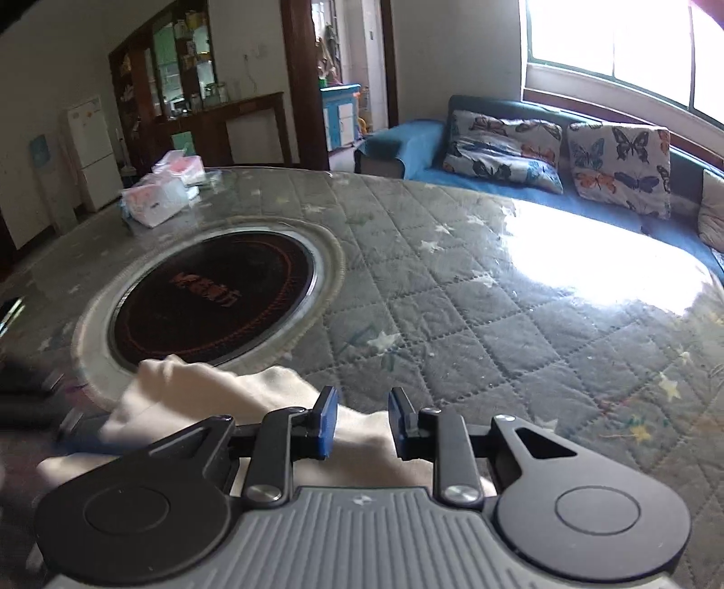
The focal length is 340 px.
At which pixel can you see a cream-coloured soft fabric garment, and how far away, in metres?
(213, 390), 0.171 metres

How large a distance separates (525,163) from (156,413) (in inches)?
65.98

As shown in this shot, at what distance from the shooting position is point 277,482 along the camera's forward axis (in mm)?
62

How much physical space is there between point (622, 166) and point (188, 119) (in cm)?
266.4

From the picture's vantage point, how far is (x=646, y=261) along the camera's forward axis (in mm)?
304

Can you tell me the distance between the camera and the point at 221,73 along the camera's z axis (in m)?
2.19

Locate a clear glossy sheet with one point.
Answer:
[453, 290]

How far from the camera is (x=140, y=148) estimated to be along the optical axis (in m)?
3.30

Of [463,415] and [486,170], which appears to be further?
[486,170]

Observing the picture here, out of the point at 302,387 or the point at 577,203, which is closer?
the point at 302,387

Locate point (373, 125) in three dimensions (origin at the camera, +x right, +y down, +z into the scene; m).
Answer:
(0.149, -2.486, 3.892)

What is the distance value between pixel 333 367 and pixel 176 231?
1.231ft

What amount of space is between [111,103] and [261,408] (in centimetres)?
515.8

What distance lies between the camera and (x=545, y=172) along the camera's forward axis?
1.32 m

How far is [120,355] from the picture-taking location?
0.839 ft

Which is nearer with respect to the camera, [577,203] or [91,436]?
[91,436]

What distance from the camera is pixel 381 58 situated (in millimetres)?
3507

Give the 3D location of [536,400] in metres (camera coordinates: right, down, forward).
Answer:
(0.113, 0.054, 0.192)

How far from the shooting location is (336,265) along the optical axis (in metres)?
0.33

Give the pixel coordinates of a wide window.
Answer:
[634,50]
